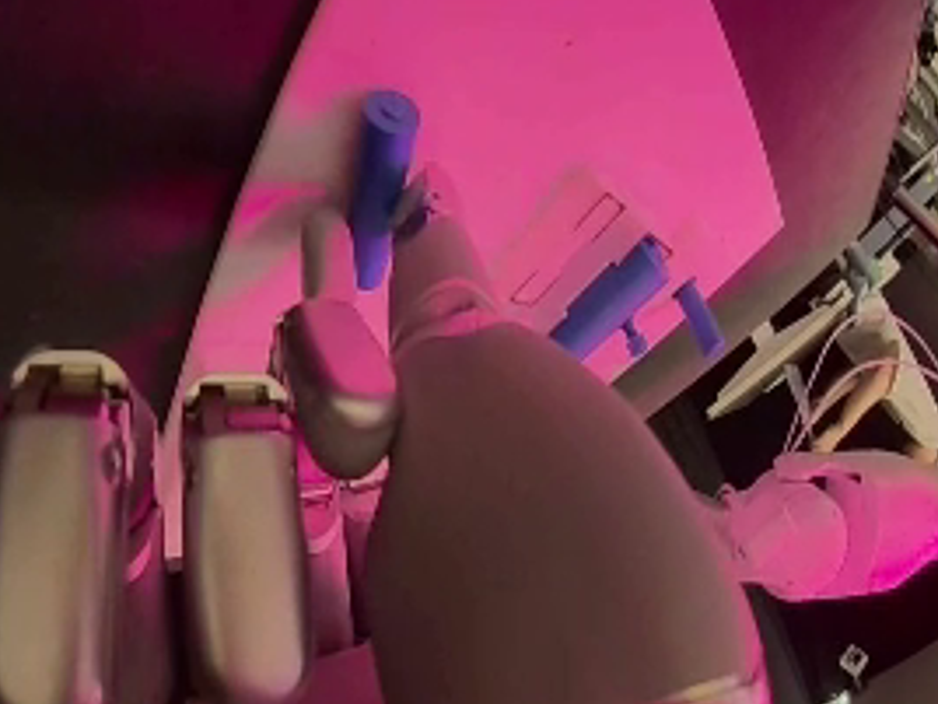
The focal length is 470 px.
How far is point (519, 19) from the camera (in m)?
0.11
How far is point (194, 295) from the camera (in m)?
0.14
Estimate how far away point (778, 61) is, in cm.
16.0
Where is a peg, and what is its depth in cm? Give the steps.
Position in the image: (379, 166)
Endpoints: (366, 289), (393, 91)
Span in the image = sqrt((393 - 366)**2 + (289 - 91)**2) = 200 px
Actual span ~ 5.1 cm
Depth = focal length * actual span / span in the image = 470 * 5.1 / 200 = 12.0 cm
